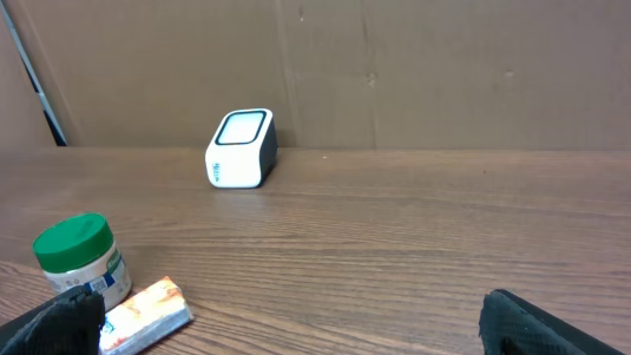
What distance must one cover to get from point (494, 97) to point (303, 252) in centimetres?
35.9

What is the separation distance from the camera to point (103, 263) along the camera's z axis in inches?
13.80

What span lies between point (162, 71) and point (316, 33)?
1.153ft

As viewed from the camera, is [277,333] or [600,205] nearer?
[277,333]

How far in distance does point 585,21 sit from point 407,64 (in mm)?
220

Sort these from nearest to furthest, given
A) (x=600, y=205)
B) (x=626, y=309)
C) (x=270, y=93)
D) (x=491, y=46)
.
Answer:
(x=626, y=309) → (x=600, y=205) → (x=491, y=46) → (x=270, y=93)

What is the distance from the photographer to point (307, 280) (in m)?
0.385

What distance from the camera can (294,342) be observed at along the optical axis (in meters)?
0.319

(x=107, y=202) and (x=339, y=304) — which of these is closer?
(x=339, y=304)

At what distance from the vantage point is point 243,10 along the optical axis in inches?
24.60

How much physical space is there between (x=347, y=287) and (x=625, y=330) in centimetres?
21.3

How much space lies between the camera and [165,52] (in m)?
0.732

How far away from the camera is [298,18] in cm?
59.8

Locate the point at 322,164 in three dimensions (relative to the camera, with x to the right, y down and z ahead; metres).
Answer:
(0.011, -0.021, 0.625)

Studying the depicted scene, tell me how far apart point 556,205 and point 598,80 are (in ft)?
0.634

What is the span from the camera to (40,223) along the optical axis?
0.574 m

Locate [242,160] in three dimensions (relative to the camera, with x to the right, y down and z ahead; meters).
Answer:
(-0.108, -0.025, 0.563)

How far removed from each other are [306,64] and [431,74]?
7.88 inches

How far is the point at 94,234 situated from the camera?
0.345 metres

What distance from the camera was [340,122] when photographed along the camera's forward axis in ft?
2.168

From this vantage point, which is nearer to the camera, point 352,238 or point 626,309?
point 626,309

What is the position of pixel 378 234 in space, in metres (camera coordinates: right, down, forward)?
(0.070, 0.064, 0.439)

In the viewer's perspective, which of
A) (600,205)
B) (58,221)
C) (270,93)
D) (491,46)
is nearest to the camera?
(600,205)
